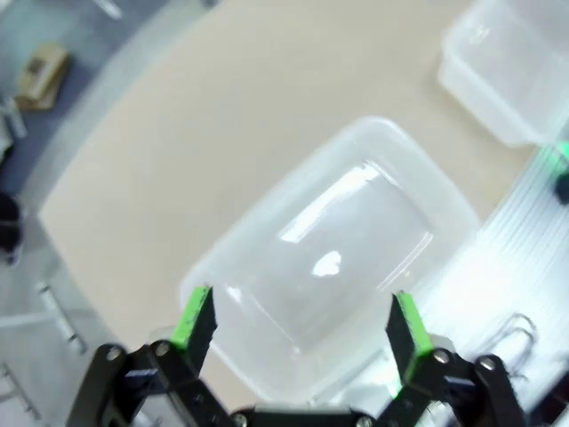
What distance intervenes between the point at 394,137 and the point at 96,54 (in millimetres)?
1844

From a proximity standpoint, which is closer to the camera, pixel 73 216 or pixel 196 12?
pixel 73 216

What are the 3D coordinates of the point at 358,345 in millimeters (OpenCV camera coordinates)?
(106, 182, 429)

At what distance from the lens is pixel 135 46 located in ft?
4.658

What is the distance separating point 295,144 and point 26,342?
2.156 meters

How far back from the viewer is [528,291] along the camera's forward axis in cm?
52.4

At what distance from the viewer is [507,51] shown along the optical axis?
0.416 m

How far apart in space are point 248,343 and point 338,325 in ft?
0.440

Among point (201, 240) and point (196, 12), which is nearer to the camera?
point (201, 240)

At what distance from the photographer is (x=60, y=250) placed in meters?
0.508

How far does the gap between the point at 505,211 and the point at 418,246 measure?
29.0 cm

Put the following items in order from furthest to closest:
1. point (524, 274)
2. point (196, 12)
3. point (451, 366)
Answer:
point (196, 12) → point (524, 274) → point (451, 366)

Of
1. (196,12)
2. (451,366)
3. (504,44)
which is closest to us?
(451,366)

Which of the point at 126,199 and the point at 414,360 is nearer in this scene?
the point at 414,360

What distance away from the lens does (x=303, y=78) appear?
0.461 meters

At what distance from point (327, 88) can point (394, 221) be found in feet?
0.717

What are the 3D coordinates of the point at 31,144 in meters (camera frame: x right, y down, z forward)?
(-1.561, -0.454, 1.515)

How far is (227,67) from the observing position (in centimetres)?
48.0

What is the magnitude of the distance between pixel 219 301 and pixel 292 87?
338 millimetres

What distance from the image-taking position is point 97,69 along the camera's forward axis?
1.450m

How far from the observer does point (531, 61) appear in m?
0.409

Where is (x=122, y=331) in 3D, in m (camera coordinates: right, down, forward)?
(-0.276, 0.192, 0.478)

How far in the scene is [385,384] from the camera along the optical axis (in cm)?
53.5
